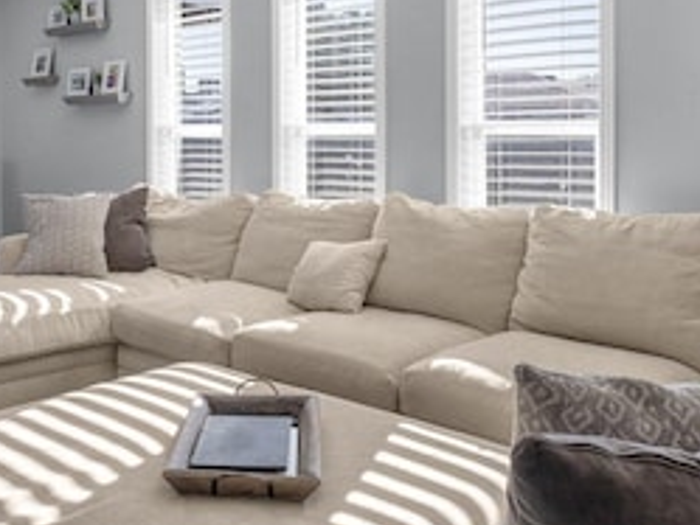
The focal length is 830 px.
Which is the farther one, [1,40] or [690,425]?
[1,40]

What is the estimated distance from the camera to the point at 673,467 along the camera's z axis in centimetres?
92

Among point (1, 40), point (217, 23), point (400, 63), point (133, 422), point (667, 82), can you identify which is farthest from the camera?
point (1, 40)

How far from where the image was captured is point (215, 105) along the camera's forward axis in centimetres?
467

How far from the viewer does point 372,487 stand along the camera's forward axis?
72.9 inches

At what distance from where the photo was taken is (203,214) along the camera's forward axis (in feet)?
13.8

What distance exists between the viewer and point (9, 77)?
19.0ft

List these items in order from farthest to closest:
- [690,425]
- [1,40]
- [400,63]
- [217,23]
[1,40]
[217,23]
[400,63]
[690,425]

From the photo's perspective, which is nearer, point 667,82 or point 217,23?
point 667,82

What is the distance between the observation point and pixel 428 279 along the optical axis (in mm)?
3361

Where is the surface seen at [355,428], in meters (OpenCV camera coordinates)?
(0.00, 0.40, 2.17)

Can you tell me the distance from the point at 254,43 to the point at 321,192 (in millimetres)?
896

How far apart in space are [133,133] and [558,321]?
300cm

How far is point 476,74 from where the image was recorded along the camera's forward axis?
145 inches

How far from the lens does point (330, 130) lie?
418 cm

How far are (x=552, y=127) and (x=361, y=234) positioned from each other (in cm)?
90

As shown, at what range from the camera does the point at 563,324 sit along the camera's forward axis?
3055 mm

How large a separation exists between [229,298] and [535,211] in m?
1.28

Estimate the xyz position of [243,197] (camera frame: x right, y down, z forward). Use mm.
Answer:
(-554, -335, 4190)

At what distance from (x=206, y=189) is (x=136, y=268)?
2.73ft

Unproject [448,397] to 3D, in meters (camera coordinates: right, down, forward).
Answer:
(0.27, 0.38, 2.62)

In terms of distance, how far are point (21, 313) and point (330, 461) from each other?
6.22 feet
